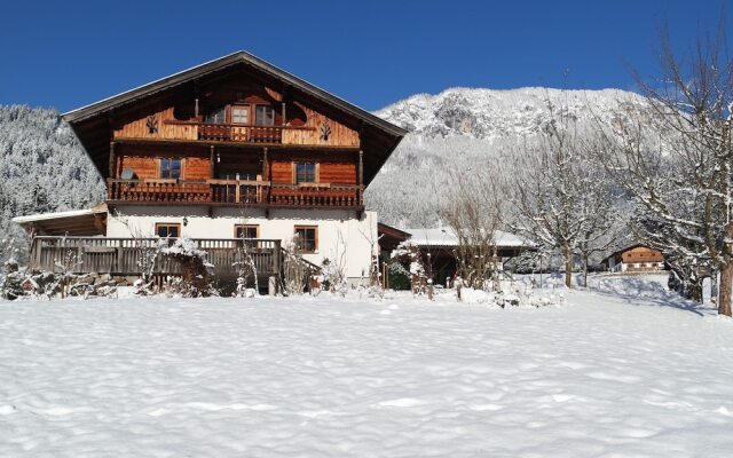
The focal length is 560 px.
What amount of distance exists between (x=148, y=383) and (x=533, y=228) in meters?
25.3

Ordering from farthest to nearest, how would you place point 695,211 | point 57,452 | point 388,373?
1. point 695,211
2. point 388,373
3. point 57,452

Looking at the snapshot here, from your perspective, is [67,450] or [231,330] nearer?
[67,450]

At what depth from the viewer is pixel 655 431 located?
4.42m

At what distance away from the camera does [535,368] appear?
654cm

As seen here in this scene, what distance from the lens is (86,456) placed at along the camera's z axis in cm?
396

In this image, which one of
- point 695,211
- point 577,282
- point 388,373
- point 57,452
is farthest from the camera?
point 577,282

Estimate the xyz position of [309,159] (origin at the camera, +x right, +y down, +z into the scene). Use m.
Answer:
(-2.41, -2.94, 23.64)

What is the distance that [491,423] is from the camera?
15.3 ft

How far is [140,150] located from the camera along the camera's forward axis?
2264 centimetres

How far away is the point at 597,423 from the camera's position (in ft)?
15.1

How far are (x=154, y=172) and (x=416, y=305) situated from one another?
576 inches

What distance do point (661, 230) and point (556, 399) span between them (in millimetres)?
17499

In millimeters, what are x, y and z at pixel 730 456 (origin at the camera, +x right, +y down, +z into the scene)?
(2514, 1572, 3848)

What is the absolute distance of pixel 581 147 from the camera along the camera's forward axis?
1123 inches

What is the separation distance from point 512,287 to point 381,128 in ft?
35.1

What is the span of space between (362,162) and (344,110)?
96.7 inches

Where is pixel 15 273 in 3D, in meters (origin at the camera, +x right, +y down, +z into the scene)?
(-8.19, 1.03, 12.98)

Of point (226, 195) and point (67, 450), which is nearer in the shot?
point (67, 450)

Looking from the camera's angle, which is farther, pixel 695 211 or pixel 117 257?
pixel 695 211

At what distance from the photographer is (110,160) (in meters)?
21.8

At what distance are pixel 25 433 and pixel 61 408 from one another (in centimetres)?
62

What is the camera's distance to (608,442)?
13.6ft
